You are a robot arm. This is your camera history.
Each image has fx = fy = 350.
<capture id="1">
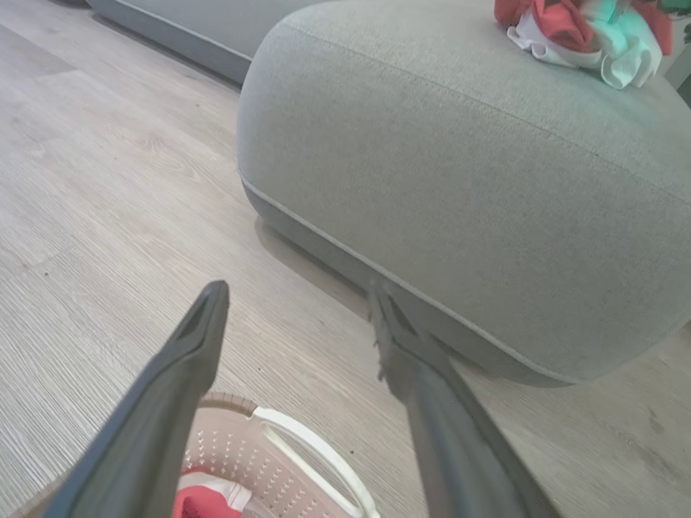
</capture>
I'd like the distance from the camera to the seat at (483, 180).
36.9 centimetres.
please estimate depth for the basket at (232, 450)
Around 30.9 centimetres.
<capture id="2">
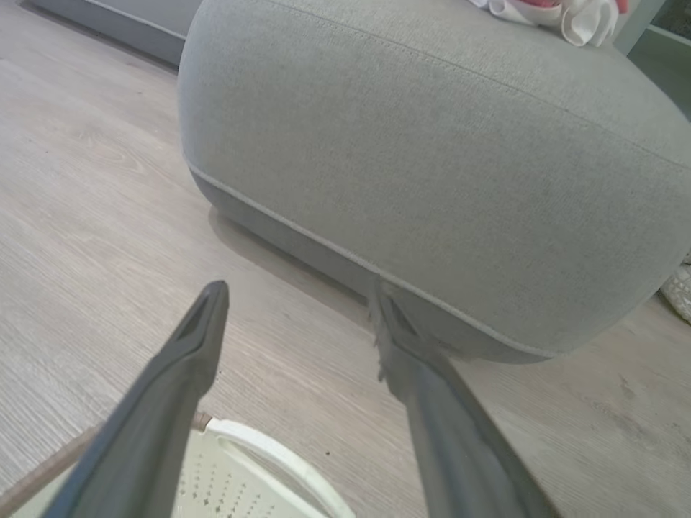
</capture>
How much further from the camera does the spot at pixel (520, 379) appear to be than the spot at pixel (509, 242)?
Around 19.3 centimetres, I think.
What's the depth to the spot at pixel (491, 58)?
The camera is 31.7 centimetres from the spot at pixel (491, 58).
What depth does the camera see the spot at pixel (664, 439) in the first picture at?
Its depth is about 58.4 centimetres.
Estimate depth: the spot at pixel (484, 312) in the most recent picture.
41.8 centimetres.
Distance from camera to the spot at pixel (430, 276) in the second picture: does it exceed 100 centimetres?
No.
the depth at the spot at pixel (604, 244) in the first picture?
I'd say 34.8 centimetres.
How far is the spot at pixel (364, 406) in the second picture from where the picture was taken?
Roughly 44.7 centimetres from the viewpoint.
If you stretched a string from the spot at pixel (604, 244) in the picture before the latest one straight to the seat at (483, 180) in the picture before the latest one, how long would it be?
Approximately 12.4 centimetres.
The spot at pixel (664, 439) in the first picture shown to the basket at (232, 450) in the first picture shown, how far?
They're about 67.2 centimetres apart.
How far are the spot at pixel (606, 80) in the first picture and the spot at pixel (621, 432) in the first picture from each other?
That's roughly 51.2 centimetres.
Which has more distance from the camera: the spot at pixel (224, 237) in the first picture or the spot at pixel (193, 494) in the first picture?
Looks like the spot at pixel (224, 237) in the first picture.
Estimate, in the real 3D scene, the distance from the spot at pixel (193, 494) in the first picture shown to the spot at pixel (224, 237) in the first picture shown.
41.6 centimetres
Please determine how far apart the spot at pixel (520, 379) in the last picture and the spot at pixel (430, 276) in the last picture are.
Looks like 26.7 centimetres.
